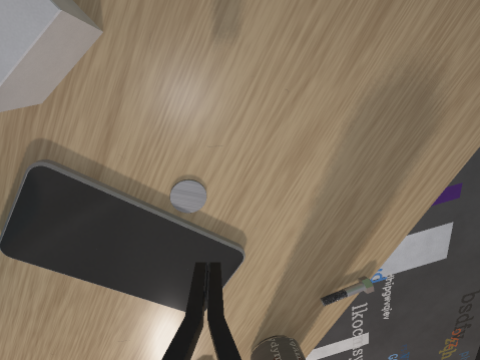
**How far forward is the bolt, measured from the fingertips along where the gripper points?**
Roughly 1.8 in ahead of the tips.

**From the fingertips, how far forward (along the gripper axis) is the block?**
Roughly 1.1 in ahead of the tips.

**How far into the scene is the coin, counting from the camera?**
That's 7.0 in.

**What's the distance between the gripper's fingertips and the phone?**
Approximately 3.3 in.

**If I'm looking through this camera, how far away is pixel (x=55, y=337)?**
About 8.4 in from the camera.

